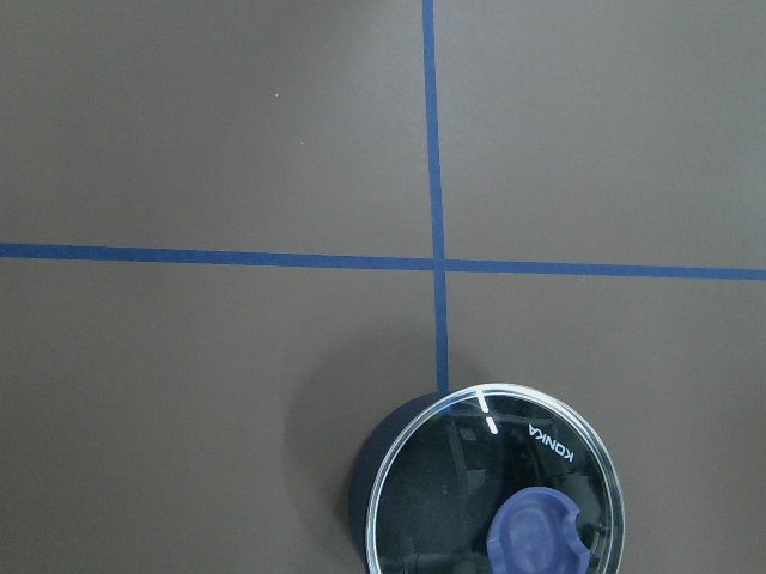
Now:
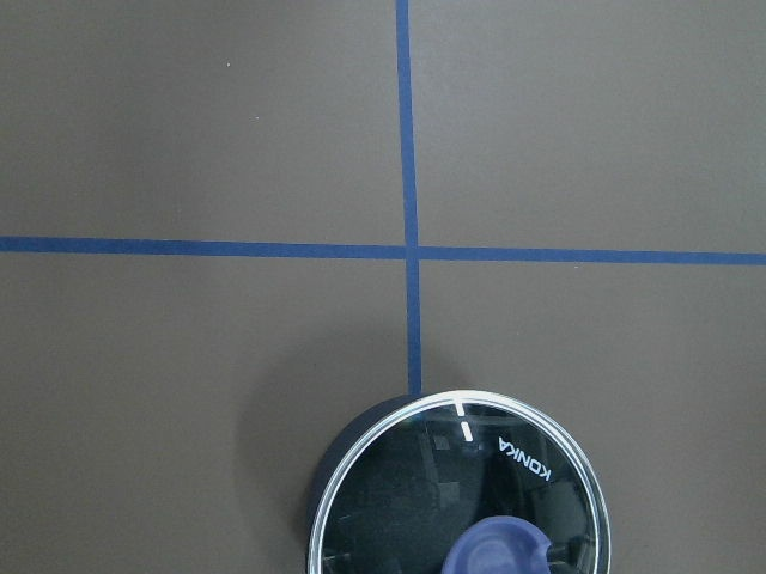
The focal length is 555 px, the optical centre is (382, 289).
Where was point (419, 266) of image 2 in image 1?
[446, 277]
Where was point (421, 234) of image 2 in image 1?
[447, 249]
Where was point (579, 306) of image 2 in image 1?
[588, 314]
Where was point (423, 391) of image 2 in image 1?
[451, 388]
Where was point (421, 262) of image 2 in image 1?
[448, 273]
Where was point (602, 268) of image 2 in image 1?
[607, 280]
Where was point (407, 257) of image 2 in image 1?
[435, 269]
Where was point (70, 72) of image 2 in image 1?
[136, 99]
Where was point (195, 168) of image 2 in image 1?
[248, 186]
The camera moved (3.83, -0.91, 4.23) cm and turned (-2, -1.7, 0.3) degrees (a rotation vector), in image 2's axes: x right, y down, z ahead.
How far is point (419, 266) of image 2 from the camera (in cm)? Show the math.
Match in image 1: (446, 277)
Lens distortion: small
With the camera's turn undone = (446, 277) rotated by (2, 1.7, -0.3) degrees = (463, 257)
Disparity in x = 463 - 419 = 44 px
Pixels from centre = 463 - 382 = 81 px
Depth = (focal length * move right - pixels from centre * move ahead) / disparity = (555 * 3.83 - 81 * 4.23) / 44 = (2125.65 - 342.63) / 44 = 1783.02 / 44 = 40.5 cm
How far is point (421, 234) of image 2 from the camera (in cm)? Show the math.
Match in image 1: (447, 249)
Lens distortion: small
With the camera's turn undone = (447, 249) rotated by (2, 1.7, -0.3) degrees = (464, 229)
Disparity in x = 464 - 421 = 43 px
Pixels from centre = 464 - 382 = 82 px
Depth = (focal length * move right - pixels from centre * move ahead) / disparity = (555 * 3.83 - 82 * 4.23) / 43 = (2125.65 - 346.86) / 43 = 1778.79 / 43 = 41.4 cm
